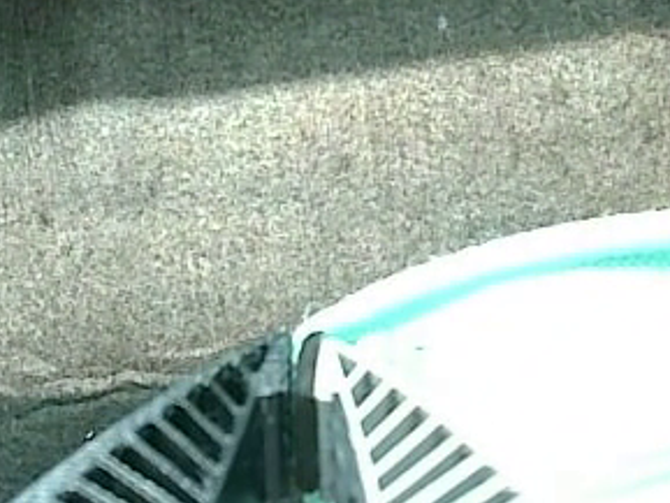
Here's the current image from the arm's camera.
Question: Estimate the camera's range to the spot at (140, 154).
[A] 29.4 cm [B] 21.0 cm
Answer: A

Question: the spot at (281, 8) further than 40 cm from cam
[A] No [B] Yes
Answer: A

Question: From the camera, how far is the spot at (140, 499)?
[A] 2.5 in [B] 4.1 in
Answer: B

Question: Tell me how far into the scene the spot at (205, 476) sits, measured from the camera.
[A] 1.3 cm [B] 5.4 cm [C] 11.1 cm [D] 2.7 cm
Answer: C

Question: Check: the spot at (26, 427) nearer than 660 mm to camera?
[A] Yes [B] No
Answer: A

